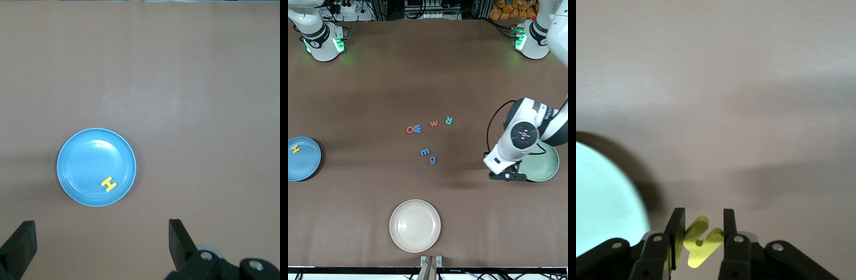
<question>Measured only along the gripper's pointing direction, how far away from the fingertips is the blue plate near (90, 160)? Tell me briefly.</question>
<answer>The blue plate near (90, 160): 16.2 inches.</answer>
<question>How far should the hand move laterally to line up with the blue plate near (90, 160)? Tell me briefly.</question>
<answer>Maybe 2.2 inches to the left.</answer>
